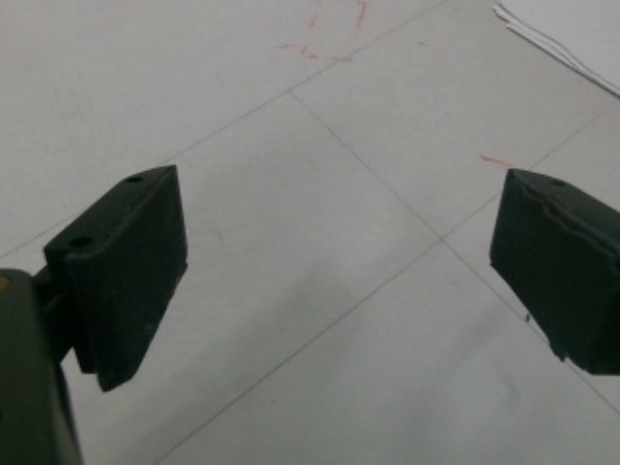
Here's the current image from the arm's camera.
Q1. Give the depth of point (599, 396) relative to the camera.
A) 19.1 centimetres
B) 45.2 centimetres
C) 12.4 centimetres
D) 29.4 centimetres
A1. C

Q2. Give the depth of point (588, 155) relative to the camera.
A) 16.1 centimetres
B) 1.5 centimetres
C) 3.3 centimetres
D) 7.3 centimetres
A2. A

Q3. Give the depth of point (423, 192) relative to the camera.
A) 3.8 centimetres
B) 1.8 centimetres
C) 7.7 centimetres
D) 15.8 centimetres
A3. D

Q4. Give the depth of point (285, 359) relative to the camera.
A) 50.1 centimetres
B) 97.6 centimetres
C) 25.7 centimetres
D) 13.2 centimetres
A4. D

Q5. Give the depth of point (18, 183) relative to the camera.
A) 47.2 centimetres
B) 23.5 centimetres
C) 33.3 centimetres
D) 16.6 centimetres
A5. D

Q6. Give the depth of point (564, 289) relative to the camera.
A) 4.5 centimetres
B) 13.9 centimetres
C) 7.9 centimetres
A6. C

